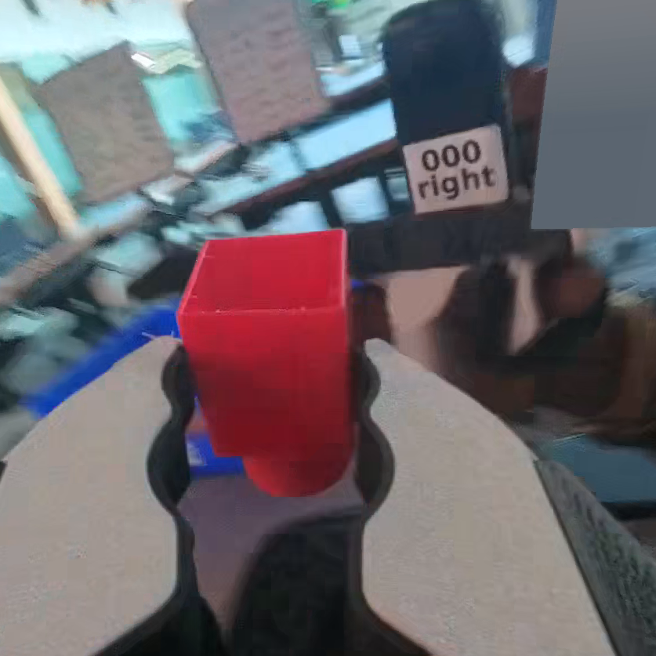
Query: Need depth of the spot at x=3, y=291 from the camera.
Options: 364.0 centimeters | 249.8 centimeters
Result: 249.8 centimeters
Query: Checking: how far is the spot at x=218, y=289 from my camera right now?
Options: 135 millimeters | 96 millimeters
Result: 135 millimeters
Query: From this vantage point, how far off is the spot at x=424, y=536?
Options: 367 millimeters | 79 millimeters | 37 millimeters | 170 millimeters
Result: 79 millimeters
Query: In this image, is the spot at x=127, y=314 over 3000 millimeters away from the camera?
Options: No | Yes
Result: Yes
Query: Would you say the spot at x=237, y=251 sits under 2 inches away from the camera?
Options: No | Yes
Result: No
